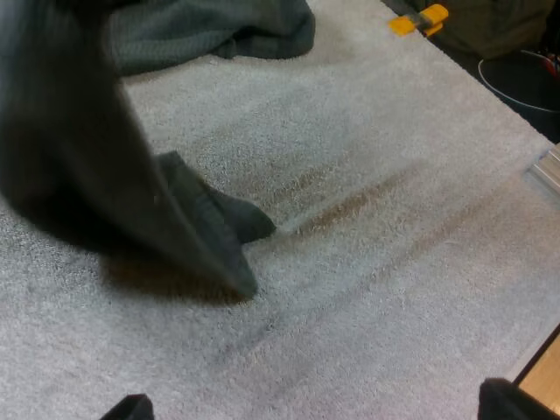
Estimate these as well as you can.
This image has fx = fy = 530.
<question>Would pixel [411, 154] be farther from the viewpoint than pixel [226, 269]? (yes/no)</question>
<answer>yes</answer>
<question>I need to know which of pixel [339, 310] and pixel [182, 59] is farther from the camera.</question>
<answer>pixel [182, 59]</answer>
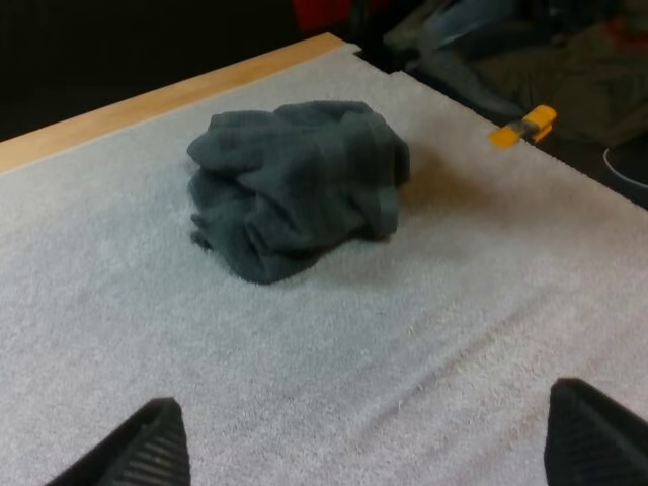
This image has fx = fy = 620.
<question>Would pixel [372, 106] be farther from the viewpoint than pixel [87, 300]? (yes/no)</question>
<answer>yes</answer>
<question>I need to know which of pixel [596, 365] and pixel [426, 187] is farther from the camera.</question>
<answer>pixel [426, 187]</answer>
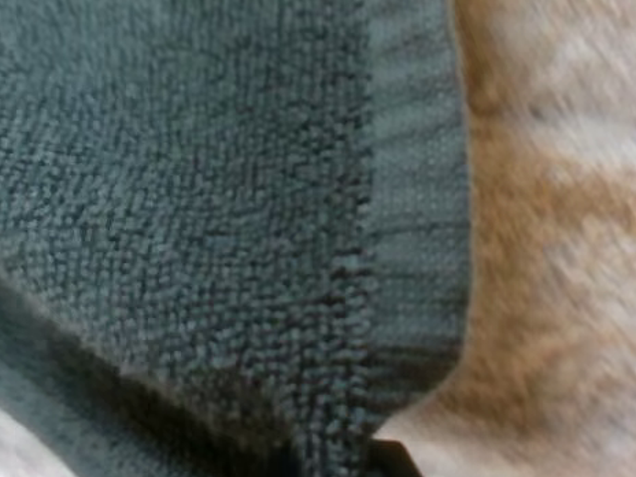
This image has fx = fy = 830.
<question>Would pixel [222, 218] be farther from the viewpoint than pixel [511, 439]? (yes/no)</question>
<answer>no</answer>
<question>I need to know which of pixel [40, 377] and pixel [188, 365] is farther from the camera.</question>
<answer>pixel [40, 377]</answer>
